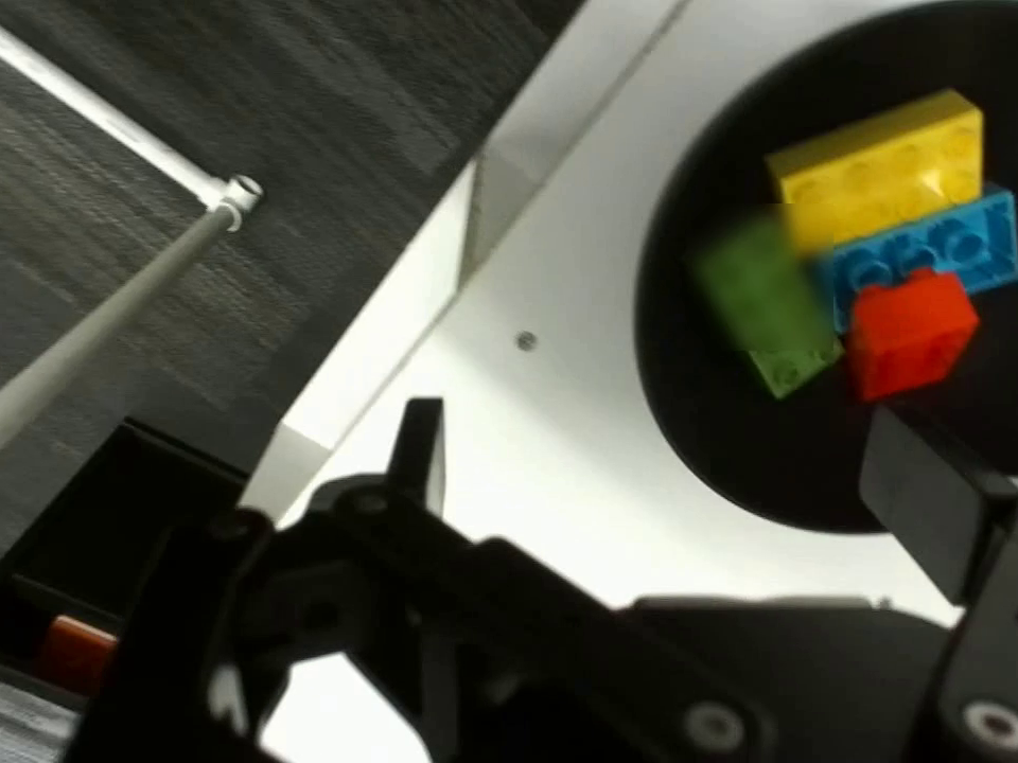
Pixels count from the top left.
1. If a person has spotted the pole at pixel 71,340, is looking rightward in the picture the right advice for finding the blue block at pixel 932,248?
yes
2. Poking the pole at pixel 71,340 so it drifts toward the blue block at pixel 932,248: right or left side, as the camera sees it?
left
3. Assuming they are the same real size, which would fill more of this camera's frame, the pole at pixel 71,340 or the yellow block at pixel 888,175?
the yellow block
4. Would the lens need a shorter focus distance for the pole at pixel 71,340 than for the yellow block at pixel 888,175?
no
